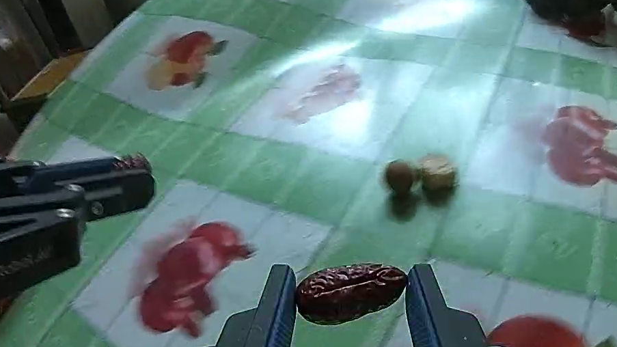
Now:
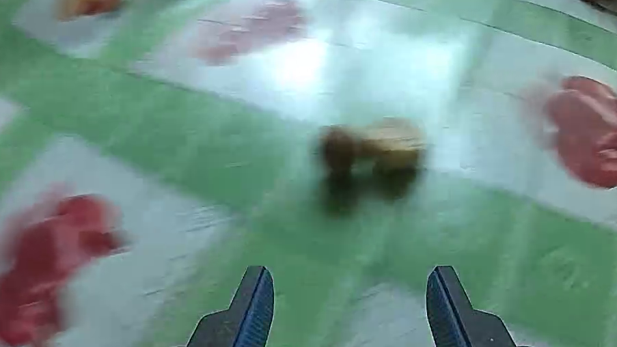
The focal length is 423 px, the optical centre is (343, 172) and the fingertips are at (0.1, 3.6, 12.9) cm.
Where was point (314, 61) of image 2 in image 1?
[372, 115]
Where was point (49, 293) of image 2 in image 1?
[198, 289]
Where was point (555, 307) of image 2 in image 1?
[548, 267]
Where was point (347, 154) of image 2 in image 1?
[404, 180]
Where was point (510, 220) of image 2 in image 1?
[516, 214]
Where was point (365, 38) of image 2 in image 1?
[407, 94]
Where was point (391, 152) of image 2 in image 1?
[434, 175]
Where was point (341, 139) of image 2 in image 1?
[398, 170]
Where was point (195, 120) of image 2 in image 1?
[289, 165]
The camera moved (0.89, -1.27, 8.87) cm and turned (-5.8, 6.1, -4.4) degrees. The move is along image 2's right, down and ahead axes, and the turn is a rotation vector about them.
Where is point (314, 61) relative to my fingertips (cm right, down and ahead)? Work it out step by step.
In image 1: (372, 115)
Lens distortion: small
Without the rotation = (372, 115) rotated by (5.8, -6.1, 4.4) degrees = (333, 72)
Disparity in x = 333 − 314 = 19 px
Pixels from centre = 333 − 343 = -10 px
Depth = (focal length × move right − pixels from centre × move ahead) ÷ disparity = (423 × 0.89 − (-10) × 8.87) ÷ 19 = (376.47 − (-88.7)) ÷ 19 = 465.17 ÷ 19 = 24.5 cm
Right of the camera ≈ -1.7 cm
Down from the camera ≈ -6.6 cm
Offset = (right, down, depth) − fingertips = (-1.7, -6.6, 24.5) − (0.1, 3.6, 12.9) = (-1.8, -10.2, 11.6) cm
Would closing now pinch that exact spot? no
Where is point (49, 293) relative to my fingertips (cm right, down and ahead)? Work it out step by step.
In image 1: (198, 289)
Lens distortion: too large to triangulate
Depth ≈ 14.7 cm
Right of the camera ≈ -12.9 cm
Down from the camera ≈ 5.3 cm
Offset = (right, down, depth) − fingertips = (-12.9, 5.3, 14.7) − (0.1, 3.6, 12.9) = (-13.0, 1.7, 1.8) cm
Would closing now pinch that exact spot? no
